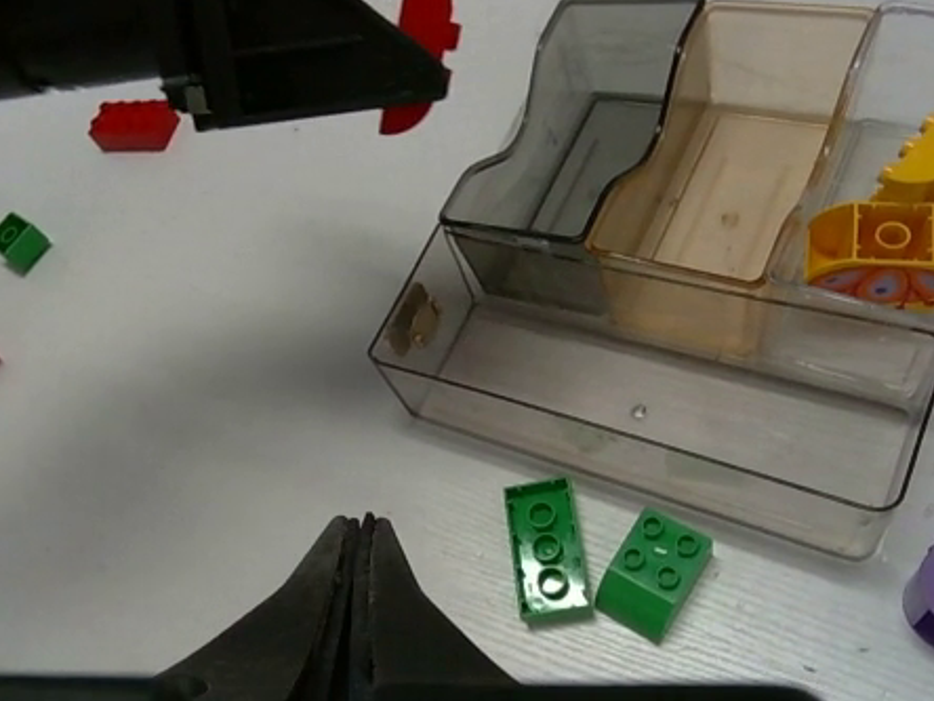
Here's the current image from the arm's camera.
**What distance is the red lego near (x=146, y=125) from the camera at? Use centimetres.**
60.7

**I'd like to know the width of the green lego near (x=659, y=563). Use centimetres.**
3.4

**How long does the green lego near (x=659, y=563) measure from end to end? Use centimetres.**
4.9

